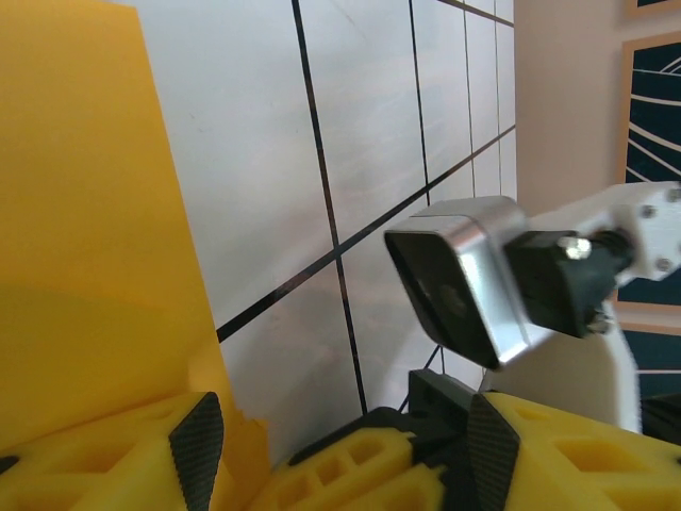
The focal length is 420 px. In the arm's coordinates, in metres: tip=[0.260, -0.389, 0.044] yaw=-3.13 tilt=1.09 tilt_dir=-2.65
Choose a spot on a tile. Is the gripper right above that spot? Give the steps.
Tile: at (289, 359)
Where the gripper would land: (226, 382)
Offset right in the image ~ 0.028 m
Offset up in the image ~ 0.000 m
Image right, in the arm's axes = (cos(yaw), sin(yaw)) = (cos(-3.13), sin(-3.13)) = (-1.000, -0.012)
Image up, in the arm's axes = (-sin(yaw), cos(yaw)) = (0.012, -1.000)
Move = offset right * image right + offset up * image up = 0.028 * (-1.000, -0.012) + 0.000 * (0.012, -1.000) = (-0.028, 0.000) m
New position = tip + move = (0.260, -0.389) + (-0.028, 0.000) = (0.232, -0.389) m
Distance to move = sqrt((-0.028)**2 + 0.000**2) = 0.028 m
Lined up (within 0.02 m)? 0.028 >= 0.02, so no
